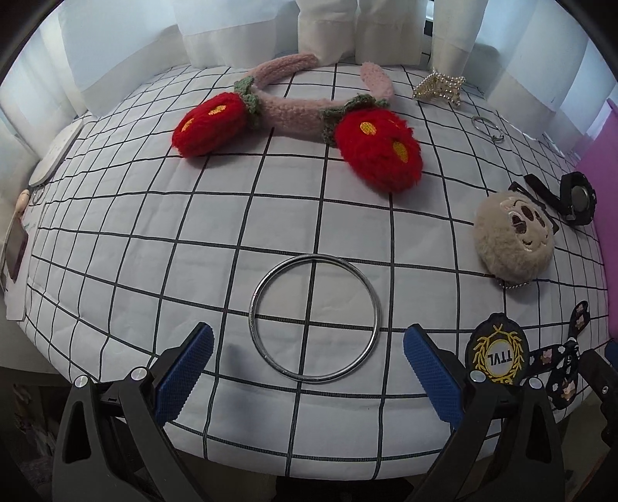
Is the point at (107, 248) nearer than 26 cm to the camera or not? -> yes
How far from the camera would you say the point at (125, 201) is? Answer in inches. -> 6.1
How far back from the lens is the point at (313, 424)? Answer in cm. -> 10.5
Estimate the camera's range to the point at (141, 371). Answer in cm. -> 6.2
